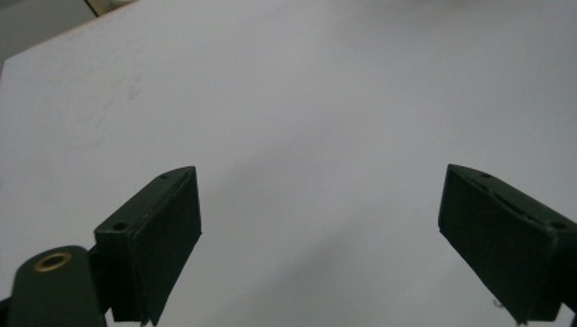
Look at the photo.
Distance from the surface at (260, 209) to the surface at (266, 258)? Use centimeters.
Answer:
Best guess: 3.0 centimeters.
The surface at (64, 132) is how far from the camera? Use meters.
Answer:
Close to 0.246 meters.
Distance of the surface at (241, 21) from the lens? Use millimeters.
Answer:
About 298 millimeters from the camera.
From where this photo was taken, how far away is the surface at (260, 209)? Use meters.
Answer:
I'd estimate 0.174 meters.
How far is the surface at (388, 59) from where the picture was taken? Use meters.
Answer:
That's 0.228 meters.
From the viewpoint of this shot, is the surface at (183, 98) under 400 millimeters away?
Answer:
yes
